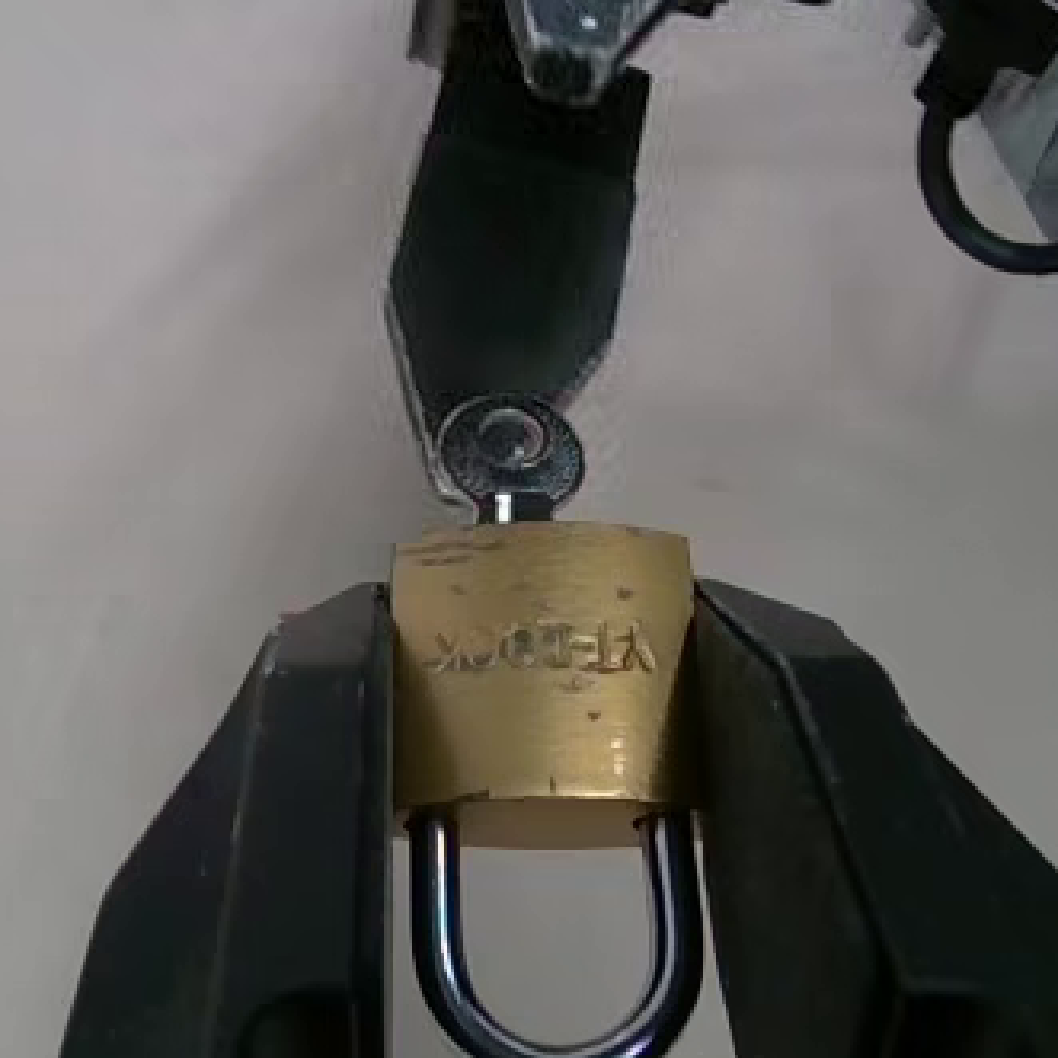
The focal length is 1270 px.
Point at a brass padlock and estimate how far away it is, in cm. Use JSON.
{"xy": [544, 688], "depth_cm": 8.7}
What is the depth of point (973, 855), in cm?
6.5
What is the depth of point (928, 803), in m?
0.068
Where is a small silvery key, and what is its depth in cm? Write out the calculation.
Position in the image: (513, 452)
Edge pixels: (436, 455), (583, 455)
Span in pixels = 583 − 436 = 147 px
Physical span ≈ 1.2 cm
Distance = focal length × physical span ÷ span in pixels = 1270 × 1.2 ÷ 147 = 10.4 cm
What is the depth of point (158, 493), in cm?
22.1
